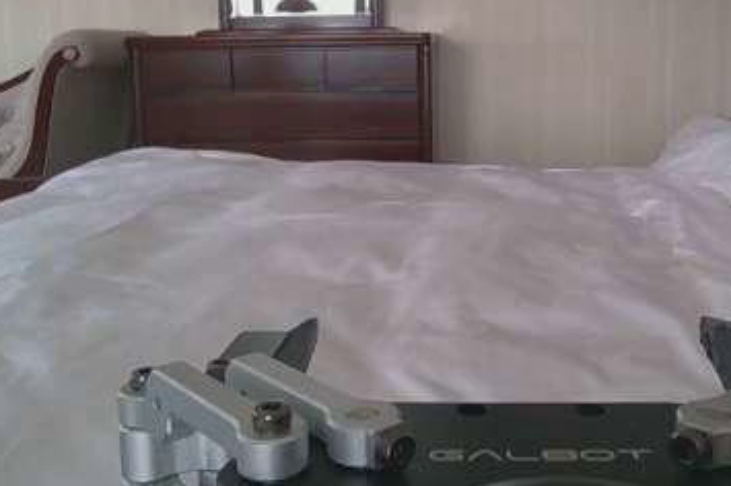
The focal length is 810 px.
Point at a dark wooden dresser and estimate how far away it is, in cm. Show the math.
Location: (287, 95)
Edge pixels: (134, 94), (429, 94)
Apparent size = 429 − 134 = 295 px
Actual size ≈ 112.9 cm
Depth = focal length × actual size ÷ apparent size = 810 × 112.9 ÷ 295 = 310.0 cm
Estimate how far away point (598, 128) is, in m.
3.563
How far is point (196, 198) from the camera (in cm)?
116.8
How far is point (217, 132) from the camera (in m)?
3.089
